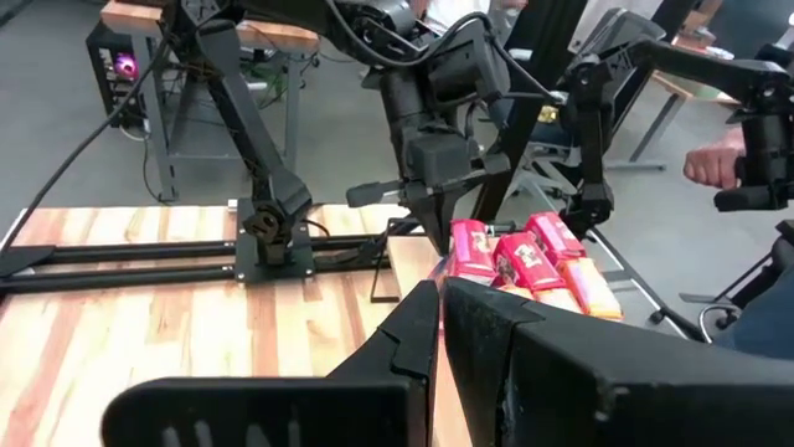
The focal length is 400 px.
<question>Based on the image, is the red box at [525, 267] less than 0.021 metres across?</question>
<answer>no</answer>
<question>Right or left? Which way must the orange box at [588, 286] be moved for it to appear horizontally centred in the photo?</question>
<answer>left</answer>
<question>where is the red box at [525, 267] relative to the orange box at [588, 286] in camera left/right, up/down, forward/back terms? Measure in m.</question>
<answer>left 0.063 metres / up 0.019 metres / forward 0.004 metres</answer>
